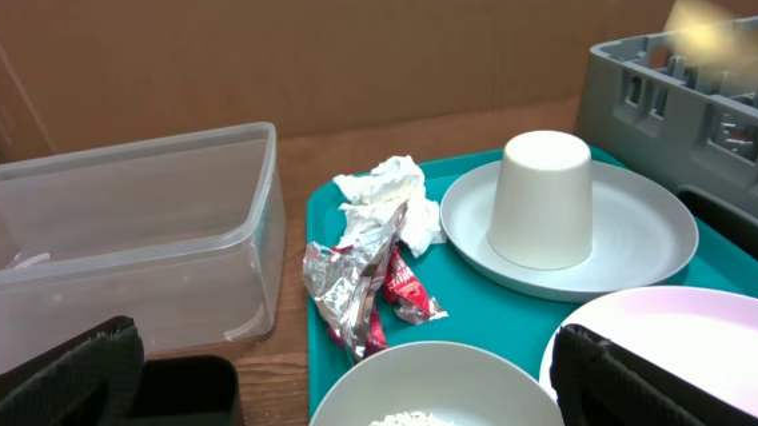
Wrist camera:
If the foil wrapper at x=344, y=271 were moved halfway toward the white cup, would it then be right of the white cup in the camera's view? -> No.
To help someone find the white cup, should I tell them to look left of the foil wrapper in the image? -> No.
